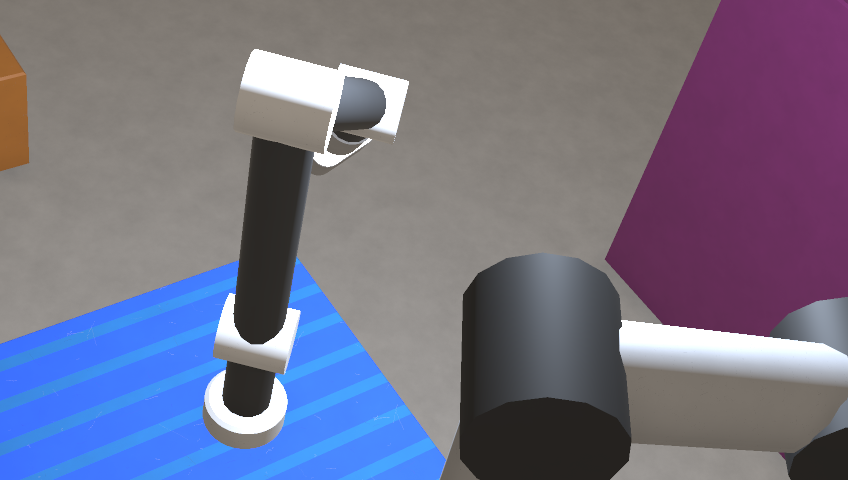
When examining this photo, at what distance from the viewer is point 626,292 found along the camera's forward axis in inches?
102.10

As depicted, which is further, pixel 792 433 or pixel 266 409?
pixel 266 409

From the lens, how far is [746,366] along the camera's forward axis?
841 mm

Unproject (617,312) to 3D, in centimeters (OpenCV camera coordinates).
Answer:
(12.2, 4.6, 81.6)

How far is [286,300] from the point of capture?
1.177 meters

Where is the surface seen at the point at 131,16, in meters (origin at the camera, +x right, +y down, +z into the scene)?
(-0.645, -0.493, 2.865)

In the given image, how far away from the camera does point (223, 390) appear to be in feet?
4.281

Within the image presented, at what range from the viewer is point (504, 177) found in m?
2.751

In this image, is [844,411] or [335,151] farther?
[335,151]

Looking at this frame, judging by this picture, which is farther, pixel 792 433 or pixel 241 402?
pixel 241 402

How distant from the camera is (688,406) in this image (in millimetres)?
814

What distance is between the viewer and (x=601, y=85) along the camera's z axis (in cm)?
302.9

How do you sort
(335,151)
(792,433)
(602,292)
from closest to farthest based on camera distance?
(602,292)
(792,433)
(335,151)

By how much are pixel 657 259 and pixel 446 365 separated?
469 millimetres

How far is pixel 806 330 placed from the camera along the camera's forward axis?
93.1 centimetres

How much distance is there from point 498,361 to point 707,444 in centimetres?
17.8

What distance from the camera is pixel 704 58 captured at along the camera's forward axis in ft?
7.343

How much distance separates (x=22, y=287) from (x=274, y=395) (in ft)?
3.714

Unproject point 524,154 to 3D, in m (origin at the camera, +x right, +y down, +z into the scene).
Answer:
(0.218, -0.185, 2.813)

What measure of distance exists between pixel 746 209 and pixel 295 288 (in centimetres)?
106.8

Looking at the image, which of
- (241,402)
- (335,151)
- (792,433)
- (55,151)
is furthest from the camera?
(55,151)

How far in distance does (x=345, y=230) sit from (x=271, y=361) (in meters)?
1.342

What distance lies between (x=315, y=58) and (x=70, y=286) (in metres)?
0.841
